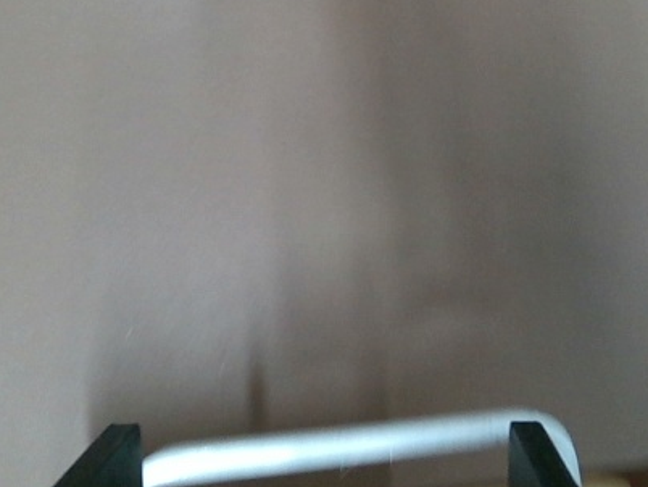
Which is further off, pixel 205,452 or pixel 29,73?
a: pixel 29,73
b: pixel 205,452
a
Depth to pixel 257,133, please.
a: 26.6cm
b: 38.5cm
b
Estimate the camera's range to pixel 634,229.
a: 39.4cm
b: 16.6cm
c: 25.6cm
a
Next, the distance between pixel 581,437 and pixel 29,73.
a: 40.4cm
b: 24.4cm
a
